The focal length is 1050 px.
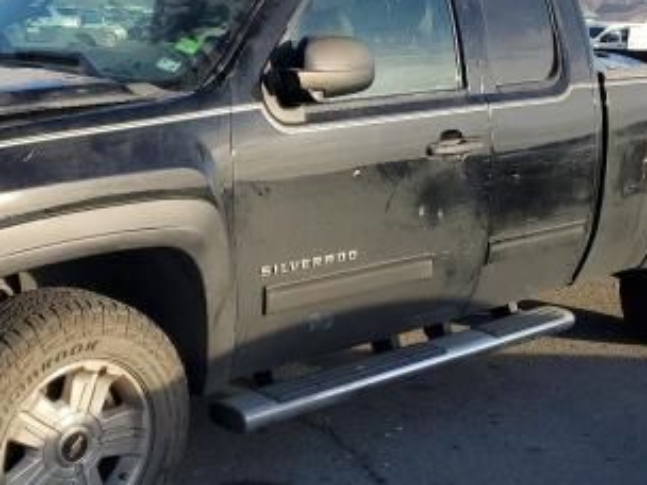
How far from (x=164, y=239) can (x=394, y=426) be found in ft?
5.84

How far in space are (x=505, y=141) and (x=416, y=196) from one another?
1.78ft

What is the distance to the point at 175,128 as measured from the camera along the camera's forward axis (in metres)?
3.10

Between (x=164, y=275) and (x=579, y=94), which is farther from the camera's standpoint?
(x=579, y=94)

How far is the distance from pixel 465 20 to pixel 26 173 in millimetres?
2031

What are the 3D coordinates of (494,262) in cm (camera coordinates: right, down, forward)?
(66, 8, 423)

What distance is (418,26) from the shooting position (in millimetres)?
3995

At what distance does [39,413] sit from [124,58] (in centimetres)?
124

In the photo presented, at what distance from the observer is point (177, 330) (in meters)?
3.36

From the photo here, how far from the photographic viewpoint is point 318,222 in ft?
11.4

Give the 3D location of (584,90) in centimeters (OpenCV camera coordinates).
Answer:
(107, -63, 454)

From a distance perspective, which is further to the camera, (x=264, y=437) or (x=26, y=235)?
(x=264, y=437)

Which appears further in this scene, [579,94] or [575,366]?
[575,366]

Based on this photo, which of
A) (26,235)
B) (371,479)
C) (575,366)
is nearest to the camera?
(26,235)

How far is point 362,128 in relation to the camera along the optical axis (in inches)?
141

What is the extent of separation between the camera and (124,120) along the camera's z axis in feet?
9.88

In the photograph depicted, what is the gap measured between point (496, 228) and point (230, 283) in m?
1.31

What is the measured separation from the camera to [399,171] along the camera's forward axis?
3713 mm

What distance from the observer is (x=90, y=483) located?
3.15 meters

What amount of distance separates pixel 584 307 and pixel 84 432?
4086 millimetres

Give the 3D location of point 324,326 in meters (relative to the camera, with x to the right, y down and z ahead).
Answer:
(0.00, 0.29, 3.67)

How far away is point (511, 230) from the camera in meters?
4.24

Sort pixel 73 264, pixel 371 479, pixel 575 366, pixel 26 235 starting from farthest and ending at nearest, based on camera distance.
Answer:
pixel 575 366 → pixel 371 479 → pixel 73 264 → pixel 26 235
